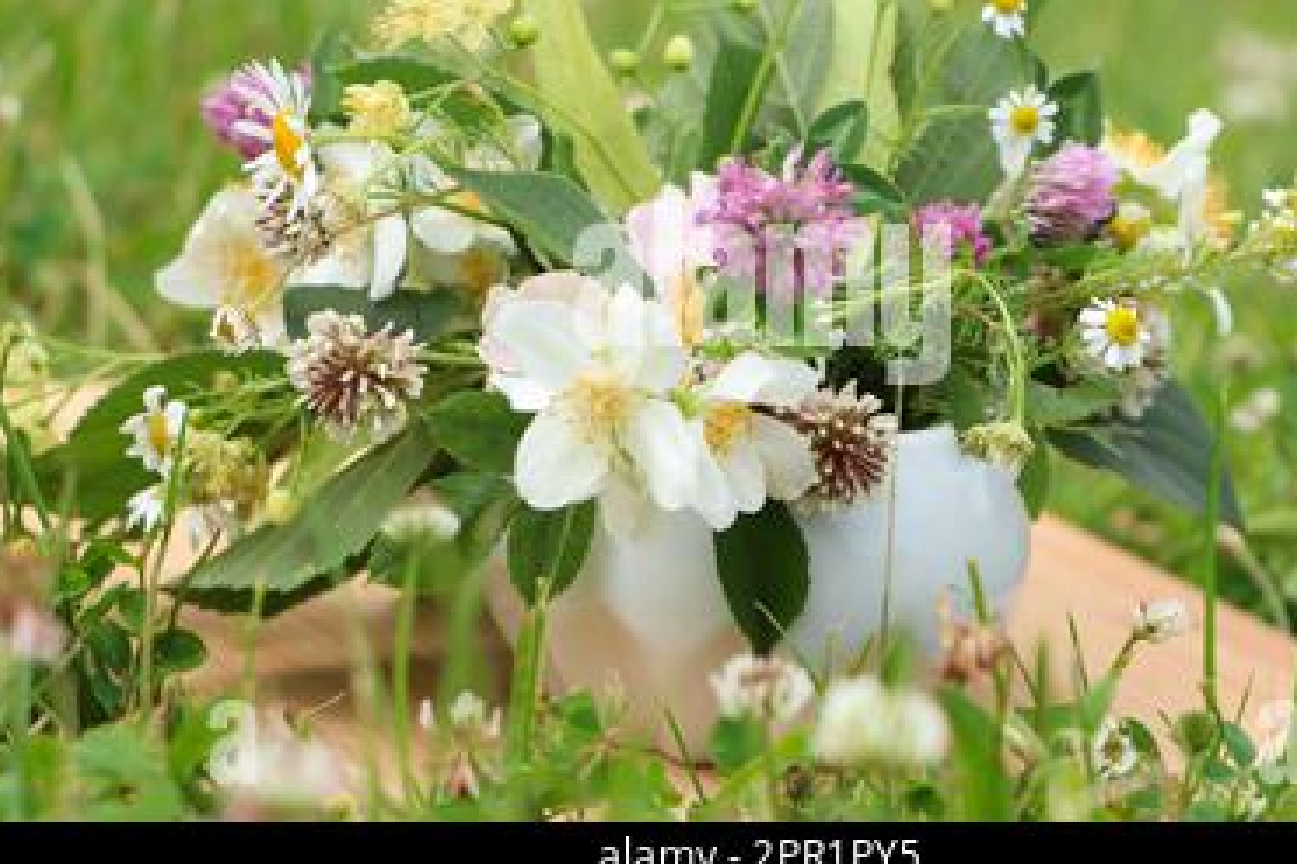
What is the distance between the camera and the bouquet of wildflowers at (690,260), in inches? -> Looks like 27.3 in.
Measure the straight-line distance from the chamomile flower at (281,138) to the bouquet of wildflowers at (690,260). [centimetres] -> Straight line: 7.3 cm.
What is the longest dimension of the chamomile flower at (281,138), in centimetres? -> close to 2.7 cm
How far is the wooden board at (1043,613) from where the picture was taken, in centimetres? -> About 82.0 cm.
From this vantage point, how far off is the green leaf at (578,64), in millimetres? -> That's 751 mm.
